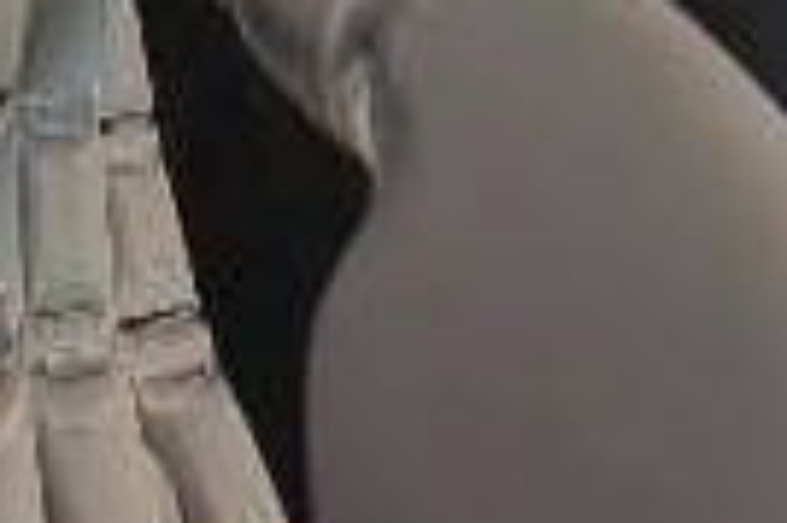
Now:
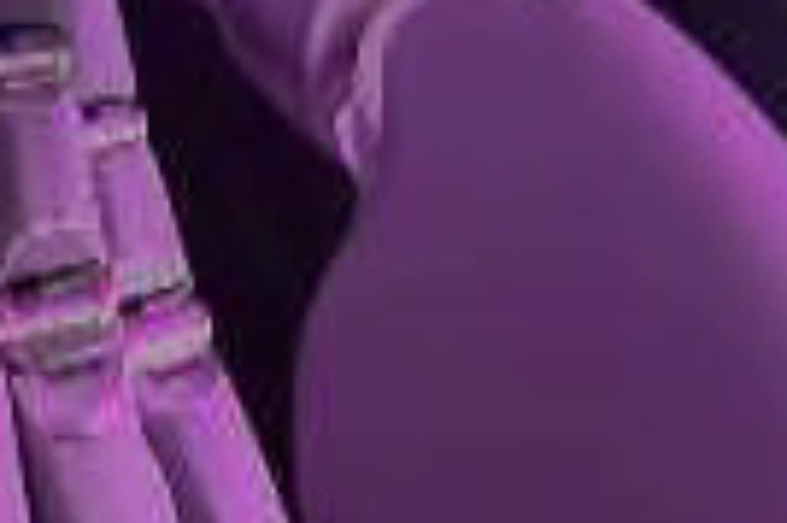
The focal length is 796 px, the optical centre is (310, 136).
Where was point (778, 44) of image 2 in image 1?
out of view
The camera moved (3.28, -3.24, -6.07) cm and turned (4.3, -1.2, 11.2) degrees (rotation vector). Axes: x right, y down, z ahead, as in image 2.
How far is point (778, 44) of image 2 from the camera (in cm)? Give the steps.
Match in image 1: out of view, so can't triangulate
Depth ≈ 118.8 cm
